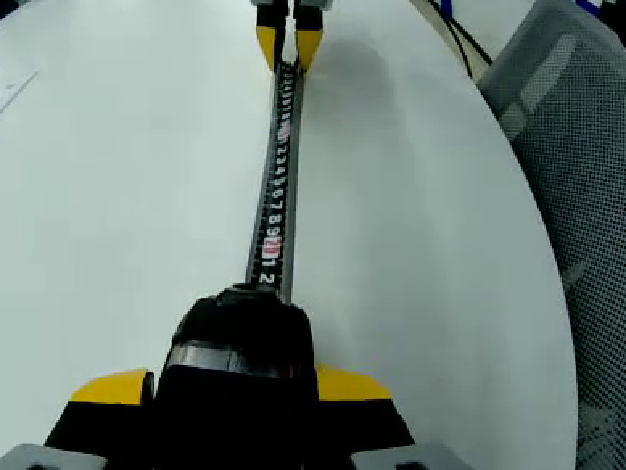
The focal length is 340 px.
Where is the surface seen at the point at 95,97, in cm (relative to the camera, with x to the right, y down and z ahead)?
(-22.6, -14.8, 28.6)

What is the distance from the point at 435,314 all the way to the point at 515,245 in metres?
0.093

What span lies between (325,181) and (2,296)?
0.246 metres

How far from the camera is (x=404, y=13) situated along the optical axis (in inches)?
18.35

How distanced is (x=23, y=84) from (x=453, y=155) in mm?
540

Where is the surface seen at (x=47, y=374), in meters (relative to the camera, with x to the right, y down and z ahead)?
(-0.146, 0.085, 0.139)

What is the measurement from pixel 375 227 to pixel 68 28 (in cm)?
66.2

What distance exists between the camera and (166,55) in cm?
33.8

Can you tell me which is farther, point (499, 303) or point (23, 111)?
point (23, 111)

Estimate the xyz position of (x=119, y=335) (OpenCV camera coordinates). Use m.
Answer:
(-0.104, 0.058, 0.161)

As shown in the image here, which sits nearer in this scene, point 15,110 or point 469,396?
point 469,396

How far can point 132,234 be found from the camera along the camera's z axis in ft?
0.650

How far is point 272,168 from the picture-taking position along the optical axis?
0.224 m

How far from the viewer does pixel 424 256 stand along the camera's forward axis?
0.685ft

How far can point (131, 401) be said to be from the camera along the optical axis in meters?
0.079

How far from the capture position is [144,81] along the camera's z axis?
303mm

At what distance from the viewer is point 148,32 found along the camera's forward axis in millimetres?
381

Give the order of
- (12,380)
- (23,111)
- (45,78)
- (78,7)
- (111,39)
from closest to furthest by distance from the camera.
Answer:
(12,380) → (23,111) → (45,78) → (111,39) → (78,7)

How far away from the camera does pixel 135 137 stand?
25.0cm

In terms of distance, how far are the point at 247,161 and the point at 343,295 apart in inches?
4.75

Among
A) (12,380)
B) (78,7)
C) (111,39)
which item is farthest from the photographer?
(78,7)

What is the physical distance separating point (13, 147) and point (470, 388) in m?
0.437

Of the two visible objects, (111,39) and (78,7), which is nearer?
(111,39)
